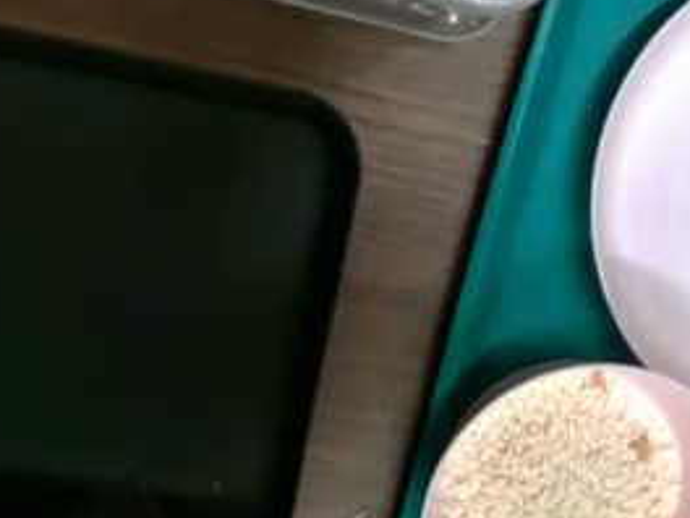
Straight-line distance, the surface at <197, 215> to the surface at <139, 364>? Measure in millimeters. Answer in a sentence.
It's about 59 mm.
How far into the scene is the surface at <197, 215>, counting from the camera? Measure in millimeters. Tell me briefly.
Roughly 314 mm.
Given 800 mm, is the surface at <299, 344> nearer the camera than that? Answer yes or no.
Yes
Let me know the depth of the surface at <124, 357>. Measure in millimeters. Tell me briefly.
Estimated at 323 mm.
